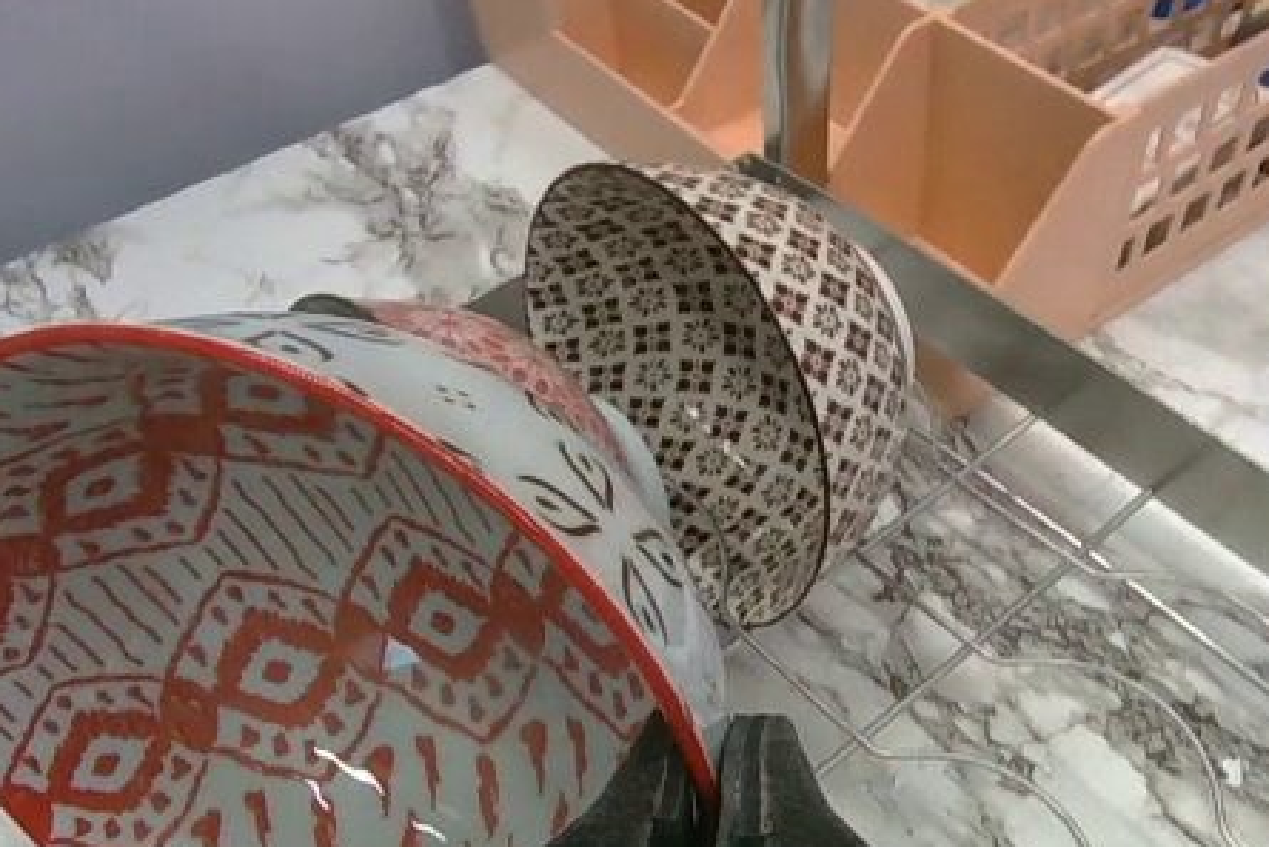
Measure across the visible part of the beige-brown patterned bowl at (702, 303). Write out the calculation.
Physical size: about 9.7 cm
Edges: (614, 165), (860, 536)
Size in the image = sqrt((860 - 614)^2 + (536 - 165)^2) = 445 px
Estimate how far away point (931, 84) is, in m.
0.383
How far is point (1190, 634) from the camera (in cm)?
32.9
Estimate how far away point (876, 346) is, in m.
0.241
